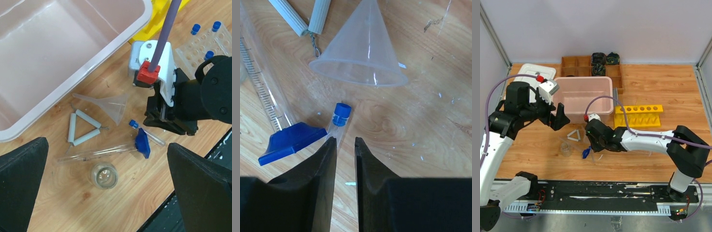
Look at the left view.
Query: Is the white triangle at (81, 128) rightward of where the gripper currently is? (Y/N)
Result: N.
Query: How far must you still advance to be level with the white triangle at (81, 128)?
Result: 16.0 cm.
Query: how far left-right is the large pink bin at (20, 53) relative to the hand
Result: Left by 17.3 cm.
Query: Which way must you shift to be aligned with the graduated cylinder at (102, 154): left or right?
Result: Left.
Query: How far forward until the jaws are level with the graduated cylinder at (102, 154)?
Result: 12.4 cm.
